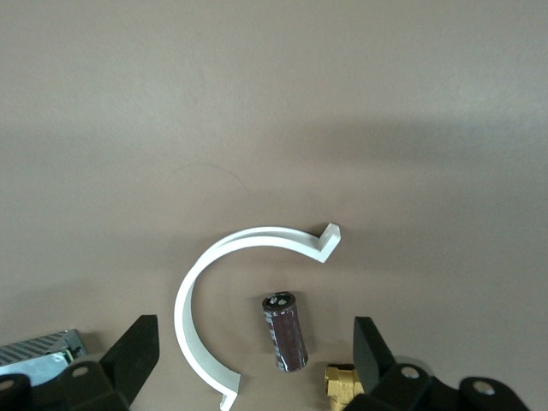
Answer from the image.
Of point x=130, y=266 and point x=496, y=16, the one with the larger depth is point x=130, y=266.
The depth of point x=425, y=110 is 25 centimeters.
The photo places point x=390, y=202 at a depth of 27 centimeters.
